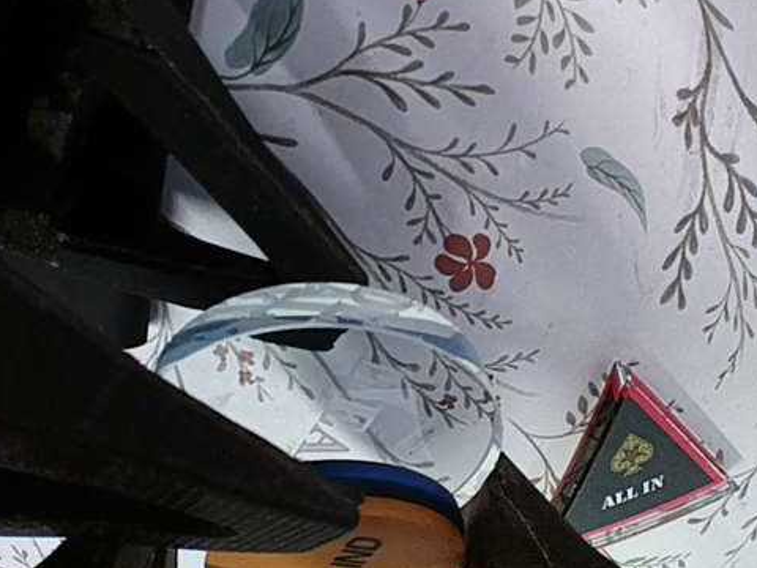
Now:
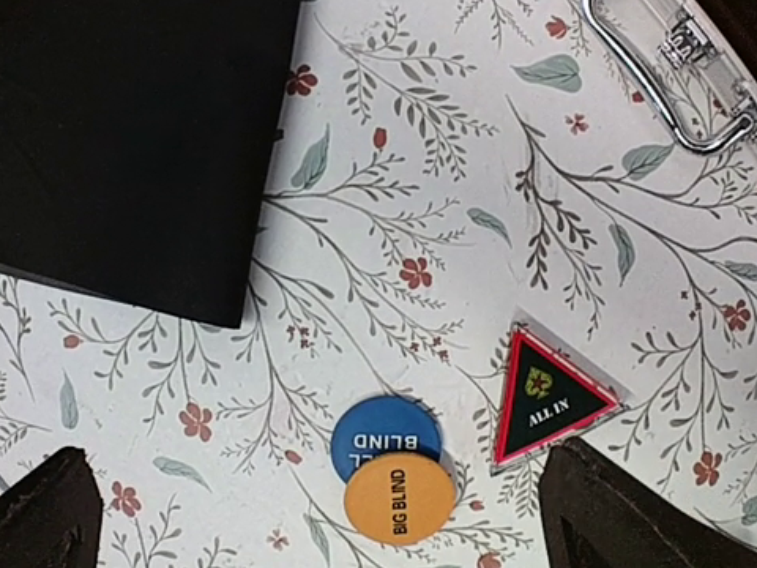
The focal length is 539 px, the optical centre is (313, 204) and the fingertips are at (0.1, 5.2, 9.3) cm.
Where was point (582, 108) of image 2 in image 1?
out of view
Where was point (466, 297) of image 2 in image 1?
[550, 312]
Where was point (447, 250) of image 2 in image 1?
[532, 223]
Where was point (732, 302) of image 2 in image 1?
out of view
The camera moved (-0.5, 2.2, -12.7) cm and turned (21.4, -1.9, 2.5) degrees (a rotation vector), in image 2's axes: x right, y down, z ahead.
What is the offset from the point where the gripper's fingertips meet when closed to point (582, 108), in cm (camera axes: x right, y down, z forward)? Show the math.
In image 1: out of view, so can't triangulate
Depth ≈ 22.6 cm
Right of the camera ≈ 12.5 cm
Down from the camera ≈ -4.5 cm
From the fingertips = (right, down, depth) - fingertips = (12.5, -4.5, 22.6) - (0.1, 5.2, 9.3) = (12.4, -9.7, 13.3) cm
Would the fingertips close on that exact spot? no
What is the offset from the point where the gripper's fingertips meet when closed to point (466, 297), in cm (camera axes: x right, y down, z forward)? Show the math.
In image 1: (550, 312)
Lens distortion: significant, but it mostly cancels in the depth
With the camera's turn undone = (550, 312) rotated by (-21.4, 1.9, -2.5) degrees = (623, 541)
Disparity in y = 541 - 297 = 244 px
Pixels from centre = 541 - 204 = 337 px
Depth = (focal length * move down - pixels from centre * move ahead) / disparity = (539 * 2.2 - 337 * (-12.7)) / 244 = (1185.8 - (-4279.9)) / 244 = 5465.7 / 244 = 22.4 cm
Right of the camera ≈ 6.6 cm
Down from the camera ≈ 4.0 cm
From the fingertips = (right, down, depth) - fingertips = (6.6, 4.0, 22.4) - (0.1, 5.2, 9.3) = (6.5, -1.2, 13.1) cm
Would the fingertips close on that exact spot? no
